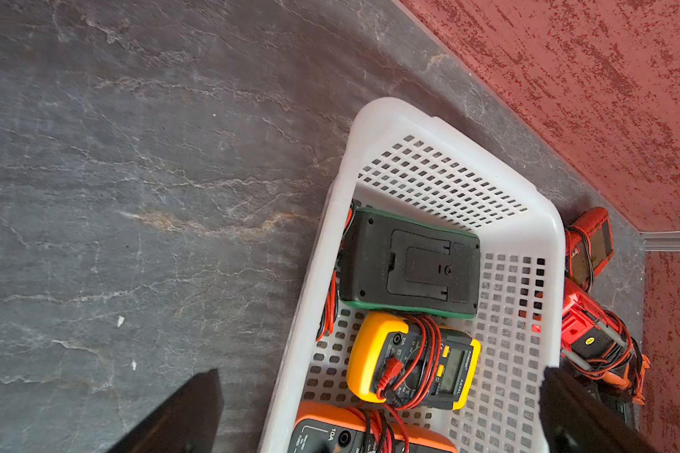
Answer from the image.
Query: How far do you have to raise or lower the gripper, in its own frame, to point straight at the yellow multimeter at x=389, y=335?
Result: down 0.126 metres
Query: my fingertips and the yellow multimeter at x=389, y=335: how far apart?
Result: 0.182 metres
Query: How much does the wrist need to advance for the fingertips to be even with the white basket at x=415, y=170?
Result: 0.196 metres
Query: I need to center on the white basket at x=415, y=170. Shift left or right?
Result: right
